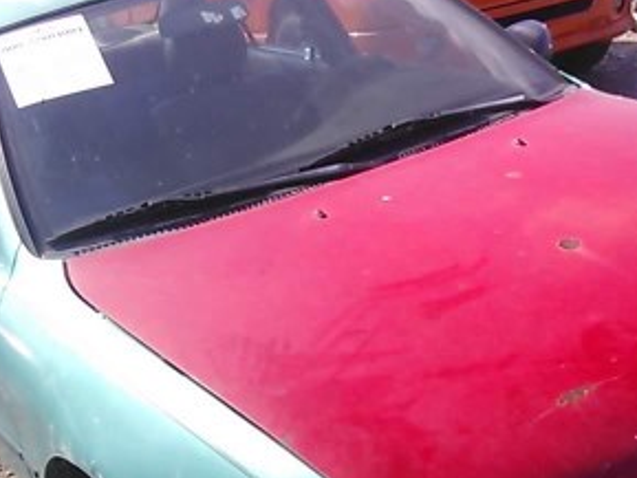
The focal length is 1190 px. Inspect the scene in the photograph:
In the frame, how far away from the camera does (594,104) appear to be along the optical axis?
3304 mm

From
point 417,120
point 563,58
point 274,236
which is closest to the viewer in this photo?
point 274,236

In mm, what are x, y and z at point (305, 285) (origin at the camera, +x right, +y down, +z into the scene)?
(-27, 96, 2457)

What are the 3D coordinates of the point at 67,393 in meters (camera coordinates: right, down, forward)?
(-0.53, 0.33, 2.54)

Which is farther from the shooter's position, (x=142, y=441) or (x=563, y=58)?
(x=563, y=58)

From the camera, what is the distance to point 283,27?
3433 millimetres

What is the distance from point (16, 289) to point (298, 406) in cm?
99

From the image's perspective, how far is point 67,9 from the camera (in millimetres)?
3326

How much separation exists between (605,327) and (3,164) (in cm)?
155

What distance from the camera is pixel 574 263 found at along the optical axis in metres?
2.39

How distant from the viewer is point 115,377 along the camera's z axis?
7.83 feet

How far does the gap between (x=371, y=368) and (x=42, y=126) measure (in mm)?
1281

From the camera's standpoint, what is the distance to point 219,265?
2602mm

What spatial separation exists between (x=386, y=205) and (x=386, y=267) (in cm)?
31

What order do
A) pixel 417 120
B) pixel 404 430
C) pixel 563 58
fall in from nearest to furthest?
pixel 404 430 → pixel 417 120 → pixel 563 58

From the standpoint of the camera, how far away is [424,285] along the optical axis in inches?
94.0

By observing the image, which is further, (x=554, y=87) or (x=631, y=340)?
(x=554, y=87)

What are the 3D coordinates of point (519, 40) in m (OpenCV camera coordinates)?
(0.61, -0.60, 3.71)

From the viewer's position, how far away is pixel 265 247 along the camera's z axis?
2.64 m

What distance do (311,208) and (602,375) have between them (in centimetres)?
97

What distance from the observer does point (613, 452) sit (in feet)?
6.27

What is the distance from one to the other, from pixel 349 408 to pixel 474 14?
6.35 feet

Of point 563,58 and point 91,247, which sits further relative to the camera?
point 563,58
